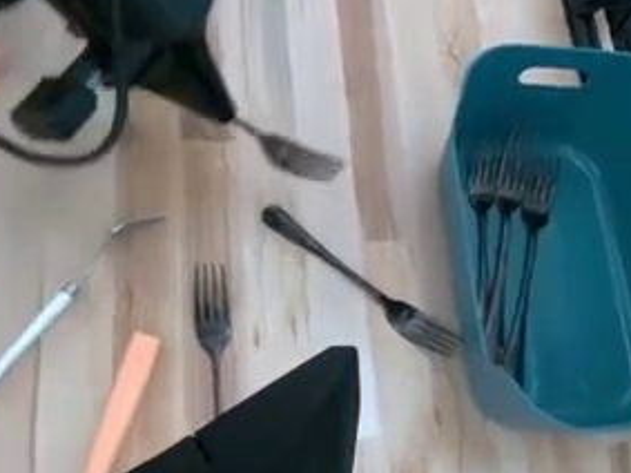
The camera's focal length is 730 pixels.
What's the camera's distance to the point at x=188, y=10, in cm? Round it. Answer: about 41 cm
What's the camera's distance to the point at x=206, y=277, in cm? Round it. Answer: about 53 cm
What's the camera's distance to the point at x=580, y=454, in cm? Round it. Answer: about 52 cm
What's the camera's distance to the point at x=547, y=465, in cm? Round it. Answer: about 51 cm
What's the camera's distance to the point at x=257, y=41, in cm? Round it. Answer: about 61 cm
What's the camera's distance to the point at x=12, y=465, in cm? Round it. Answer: about 47 cm
